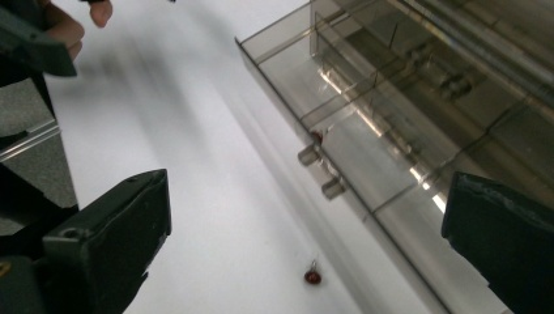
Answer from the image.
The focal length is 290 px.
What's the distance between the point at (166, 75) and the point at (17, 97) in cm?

Approximately 149.7 centimeters.

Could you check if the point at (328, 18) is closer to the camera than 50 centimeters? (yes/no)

Yes

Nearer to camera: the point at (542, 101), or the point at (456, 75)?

The point at (542, 101) is nearer the lens.

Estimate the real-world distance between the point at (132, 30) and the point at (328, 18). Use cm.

About 23.5 centimeters apart.

